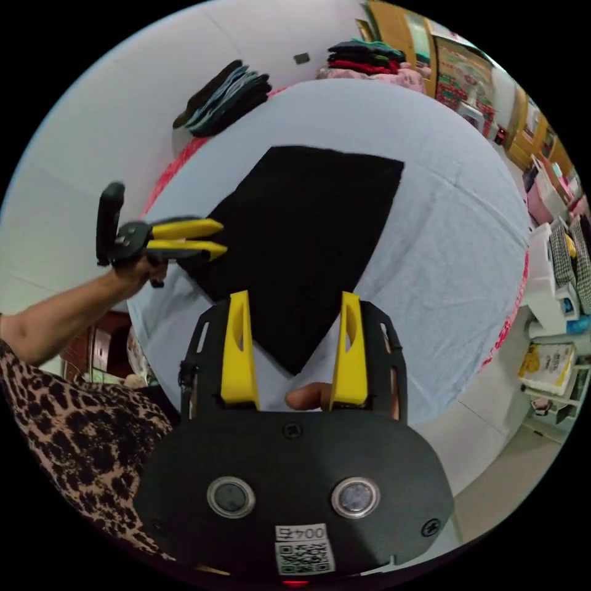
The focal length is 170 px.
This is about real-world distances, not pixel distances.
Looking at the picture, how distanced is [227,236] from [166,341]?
28.5cm

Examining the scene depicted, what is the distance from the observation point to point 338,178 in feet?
0.838

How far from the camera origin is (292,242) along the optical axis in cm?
26.5

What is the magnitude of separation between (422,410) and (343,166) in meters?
0.426

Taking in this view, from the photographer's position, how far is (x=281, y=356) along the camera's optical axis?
25.0 cm

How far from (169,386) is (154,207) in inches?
28.06

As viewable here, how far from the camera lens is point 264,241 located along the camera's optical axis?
282 mm

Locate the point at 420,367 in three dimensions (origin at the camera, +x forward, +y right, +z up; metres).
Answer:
(0.186, 0.171, -0.088)

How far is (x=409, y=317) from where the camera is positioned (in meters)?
0.202

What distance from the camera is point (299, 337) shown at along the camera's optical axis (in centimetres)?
24.4

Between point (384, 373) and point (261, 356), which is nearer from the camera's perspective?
point (384, 373)

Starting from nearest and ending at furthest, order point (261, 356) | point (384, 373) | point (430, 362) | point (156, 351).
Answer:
point (384, 373)
point (430, 362)
point (261, 356)
point (156, 351)

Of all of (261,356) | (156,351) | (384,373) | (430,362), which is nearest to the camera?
(384,373)

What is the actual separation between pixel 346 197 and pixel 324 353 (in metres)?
0.249

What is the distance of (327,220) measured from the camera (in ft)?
0.824

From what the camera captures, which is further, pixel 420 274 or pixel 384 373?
pixel 420 274

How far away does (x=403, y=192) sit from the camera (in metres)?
0.226

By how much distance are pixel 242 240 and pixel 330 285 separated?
0.598 feet

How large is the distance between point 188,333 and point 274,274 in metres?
0.225

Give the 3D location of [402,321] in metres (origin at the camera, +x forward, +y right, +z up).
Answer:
(0.204, 0.146, -0.025)

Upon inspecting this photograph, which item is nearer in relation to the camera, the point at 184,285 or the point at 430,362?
the point at 430,362

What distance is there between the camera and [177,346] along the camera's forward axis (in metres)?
0.324

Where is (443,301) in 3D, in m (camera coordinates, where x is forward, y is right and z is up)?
(0.187, 0.209, 0.002)
